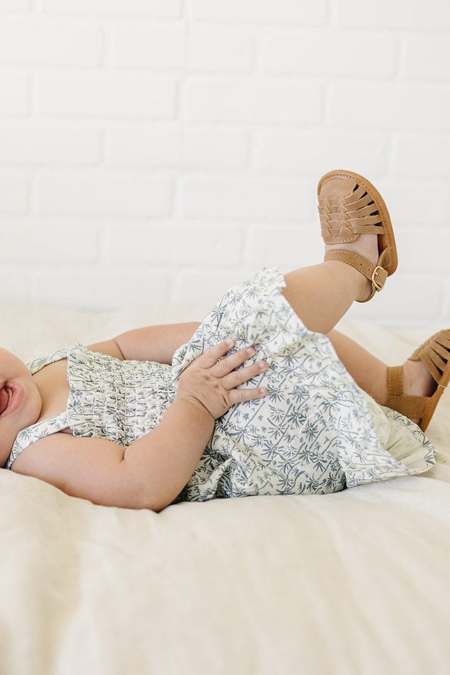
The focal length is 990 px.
<question>depth from camera for the fringed leather sandal @ (355, 220)
Use inches. Tell me briefly.</question>
<answer>Depth: 36.8 inches.</answer>
<question>To pick up the fringed leather sandal @ (355, 220), how wide is it across? Use inches. Tell me briefly.</question>
<answer>Roughly 2.6 inches.</answer>
<question>How far is the floral print romper @ (259, 430) away from the fringed leather sandal @ (355, 220)? Use inches. Tell me briefly.</question>
<answer>Around 9.0 inches.</answer>
<question>Give me the depth of the floral print romper @ (259, 430). Use inches. Tell me briefly.</question>
<answer>33.4 inches, roughly.</answer>
